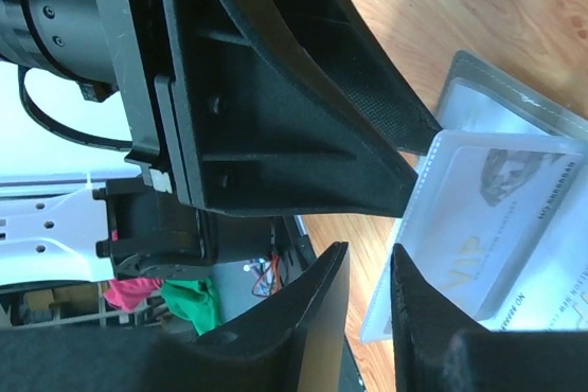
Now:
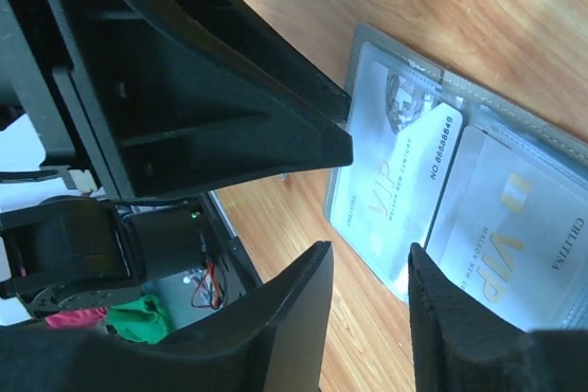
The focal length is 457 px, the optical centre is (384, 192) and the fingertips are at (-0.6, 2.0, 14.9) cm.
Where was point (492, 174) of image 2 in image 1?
out of view
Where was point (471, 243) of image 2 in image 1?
[571, 278]
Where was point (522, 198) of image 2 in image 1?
out of view
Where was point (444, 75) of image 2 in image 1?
[561, 113]
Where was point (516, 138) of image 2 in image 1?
out of view
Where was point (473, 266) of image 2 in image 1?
[569, 301]
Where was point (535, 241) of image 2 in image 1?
out of view
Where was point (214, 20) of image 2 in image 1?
[326, 31]
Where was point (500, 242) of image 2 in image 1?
out of view
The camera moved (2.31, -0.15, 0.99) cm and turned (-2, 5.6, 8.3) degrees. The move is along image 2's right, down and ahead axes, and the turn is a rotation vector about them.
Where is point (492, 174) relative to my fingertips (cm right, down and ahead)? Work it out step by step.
In image 1: out of view, so can't triangulate
Depth ≈ 14.1 cm
Right of the camera = (x - centre x) · depth / focal length = (492 - 384) · 14.1 / 457 = 3.3 cm
Down from the camera = (y - centre y) · depth / focal length = (174 - 192) · 14.1 / 457 = -0.6 cm
Offset = (right, down, depth) - fingertips = (3.3, -0.6, 14.1) - (-0.6, 2.0, 14.9) = (3.9, -2.6, -0.8) cm
Is that point where the fingertips would close? no
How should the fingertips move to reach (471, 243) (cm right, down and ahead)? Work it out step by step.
In image 1: (571, 278)
Lens distortion: small
Corrected for the turn = (571, 278) rotated by (2, -5.6, -8.3) degrees = (529, 235)
Disparity in x = 529 - 471 = 58 px
Pixels from centre = 529 - 384 = 145 px
Depth = (focal length · move right - pixels from centre · move ahead) / disparity = (457 · 2.31 - 145 · 0.99) / 58 = (1055.67 - 143.55) / 58 = 912.12 / 58 = 15.7 cm
Right of the camera = (x - centre x) · depth / focal length = (471 - 384) · 15.7 / 457 = 3.0 cm
Down from the camera = (y - centre y) · depth / focal length = (243 - 192) · 15.7 / 457 = 1.8 cm
Offset = (right, down, depth) - fingertips = (3.0, 1.8, 15.7) - (-0.6, 2.0, 14.9) = (3.6, -0.2, 0.8) cm
Is that point where the fingertips would close? maybe
